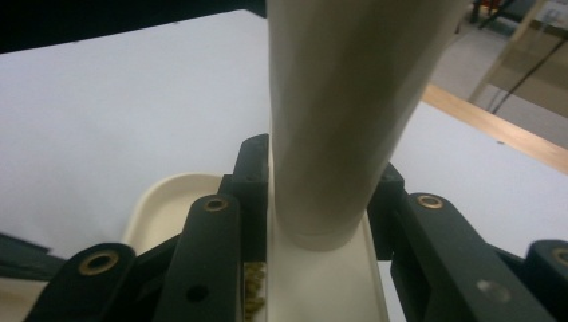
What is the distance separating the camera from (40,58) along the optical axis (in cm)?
28.8

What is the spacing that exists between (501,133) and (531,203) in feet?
0.462

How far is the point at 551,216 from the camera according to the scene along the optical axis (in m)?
0.240

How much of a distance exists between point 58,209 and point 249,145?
15.2 centimetres

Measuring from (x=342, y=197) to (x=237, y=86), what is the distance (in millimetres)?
262

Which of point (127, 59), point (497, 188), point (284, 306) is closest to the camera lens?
point (284, 306)

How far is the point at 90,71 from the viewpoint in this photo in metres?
0.285

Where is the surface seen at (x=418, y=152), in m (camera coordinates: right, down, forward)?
(0.127, -0.008, 0.273)

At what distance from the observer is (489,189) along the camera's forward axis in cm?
25.2

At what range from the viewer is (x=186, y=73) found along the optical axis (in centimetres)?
30.9

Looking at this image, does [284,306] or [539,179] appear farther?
[539,179]

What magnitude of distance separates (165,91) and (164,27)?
0.503 ft

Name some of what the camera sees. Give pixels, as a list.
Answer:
- cream scoop (335, 121)

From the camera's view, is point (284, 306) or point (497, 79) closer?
point (284, 306)

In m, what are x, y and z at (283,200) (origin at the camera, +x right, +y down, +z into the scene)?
(0.000, 0.010, 0.073)

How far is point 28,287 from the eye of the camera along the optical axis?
0.128 metres

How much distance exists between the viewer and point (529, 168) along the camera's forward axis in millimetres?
283

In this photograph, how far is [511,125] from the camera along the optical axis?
1.223 feet
